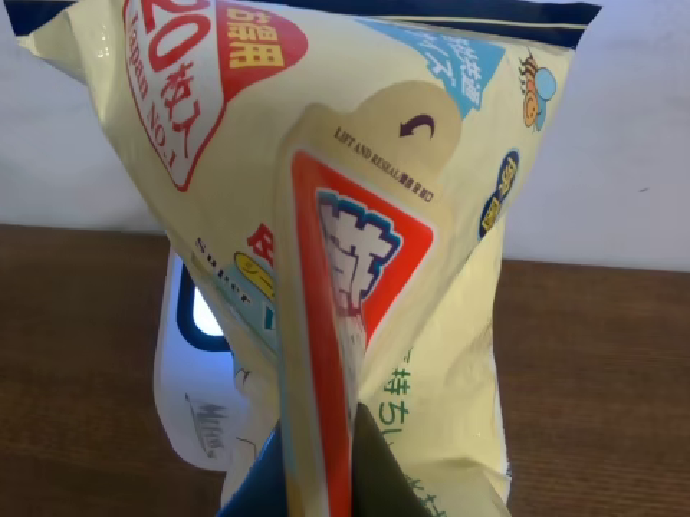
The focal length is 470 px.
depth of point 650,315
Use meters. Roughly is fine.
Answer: Roughly 0.26 meters
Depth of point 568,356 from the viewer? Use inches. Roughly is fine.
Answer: Roughly 10 inches
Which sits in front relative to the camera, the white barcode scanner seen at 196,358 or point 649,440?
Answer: The white barcode scanner seen at 196,358
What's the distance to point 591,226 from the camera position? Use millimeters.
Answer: Roughly 269 millimeters
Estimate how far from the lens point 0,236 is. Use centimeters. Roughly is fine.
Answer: Roughly 32 centimeters
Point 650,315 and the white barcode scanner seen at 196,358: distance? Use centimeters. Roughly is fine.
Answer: Roughly 24 centimeters
